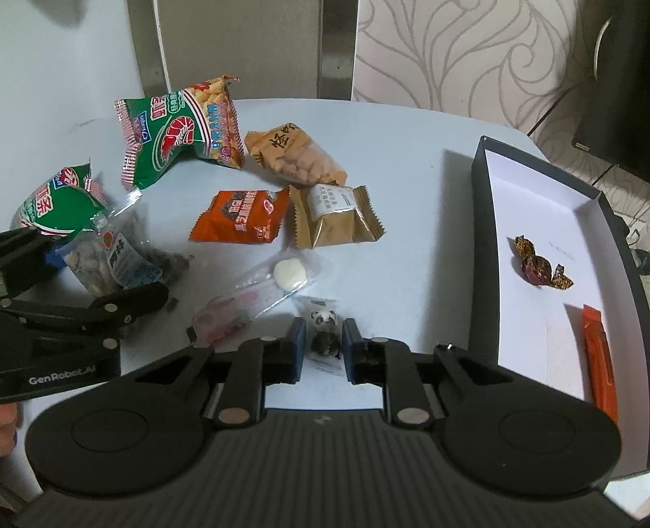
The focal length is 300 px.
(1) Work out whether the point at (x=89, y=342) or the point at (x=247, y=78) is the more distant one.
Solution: point at (x=247, y=78)
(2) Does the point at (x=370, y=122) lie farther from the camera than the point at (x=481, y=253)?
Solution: yep
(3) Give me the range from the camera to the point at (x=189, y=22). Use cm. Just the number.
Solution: 35.5
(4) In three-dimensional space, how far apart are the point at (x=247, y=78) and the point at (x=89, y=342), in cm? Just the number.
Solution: 47.8
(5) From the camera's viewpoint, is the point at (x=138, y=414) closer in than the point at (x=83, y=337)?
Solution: yep
